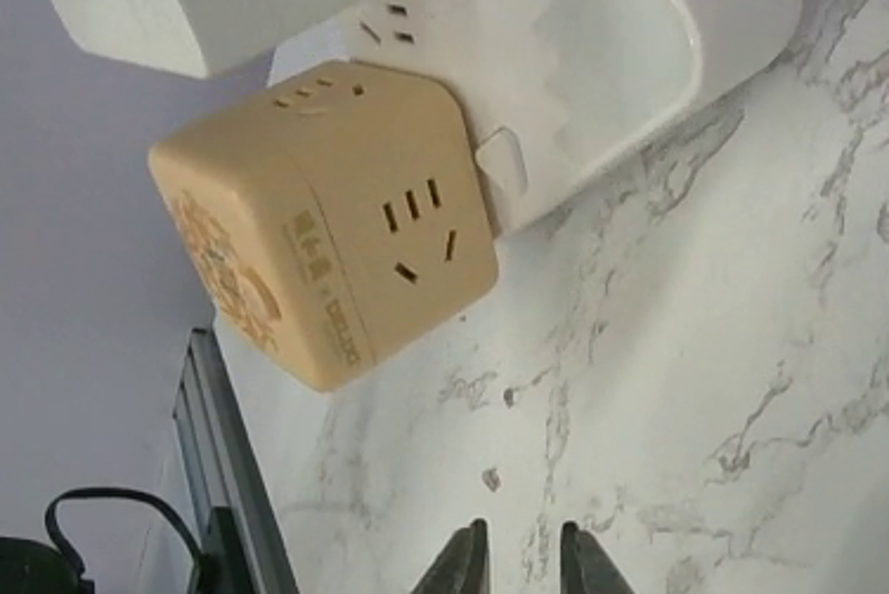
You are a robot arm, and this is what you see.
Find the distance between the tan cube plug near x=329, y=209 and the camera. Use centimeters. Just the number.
19.6
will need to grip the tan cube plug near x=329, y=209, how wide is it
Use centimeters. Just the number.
7.5
